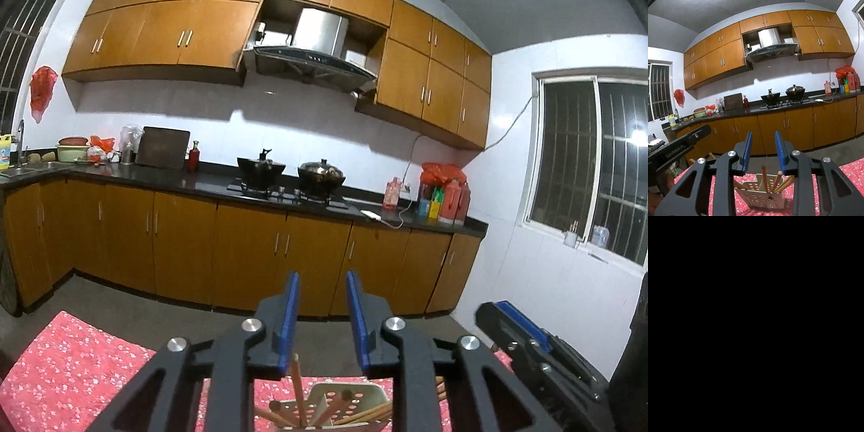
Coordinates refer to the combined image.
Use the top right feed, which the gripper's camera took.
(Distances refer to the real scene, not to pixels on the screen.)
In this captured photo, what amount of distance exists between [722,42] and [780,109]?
1.590 m

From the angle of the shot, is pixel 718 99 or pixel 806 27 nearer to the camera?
pixel 806 27

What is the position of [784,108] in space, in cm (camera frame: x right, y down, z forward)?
(36.3, 0.7, 127.5)

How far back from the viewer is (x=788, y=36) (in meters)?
1.576

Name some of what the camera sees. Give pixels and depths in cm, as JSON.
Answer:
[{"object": "holder", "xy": [764, 196], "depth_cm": 18.5}]

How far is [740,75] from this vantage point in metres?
1.962

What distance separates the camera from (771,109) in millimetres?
1323

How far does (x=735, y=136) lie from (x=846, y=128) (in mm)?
1751

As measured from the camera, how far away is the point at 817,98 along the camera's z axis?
1.330 meters

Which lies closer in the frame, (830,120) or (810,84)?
(830,120)

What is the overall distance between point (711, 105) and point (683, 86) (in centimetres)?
86.3

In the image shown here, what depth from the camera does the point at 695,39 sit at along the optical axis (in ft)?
5.677

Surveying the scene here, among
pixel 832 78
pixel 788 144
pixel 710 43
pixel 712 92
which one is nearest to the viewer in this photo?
pixel 788 144

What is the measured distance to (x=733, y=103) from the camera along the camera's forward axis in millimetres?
2023

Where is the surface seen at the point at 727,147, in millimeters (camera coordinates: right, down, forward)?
(-498, 677, 1635)

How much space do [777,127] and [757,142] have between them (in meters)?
0.387

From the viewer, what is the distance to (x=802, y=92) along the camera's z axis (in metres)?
1.392

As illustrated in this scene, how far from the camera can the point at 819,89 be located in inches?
62.81
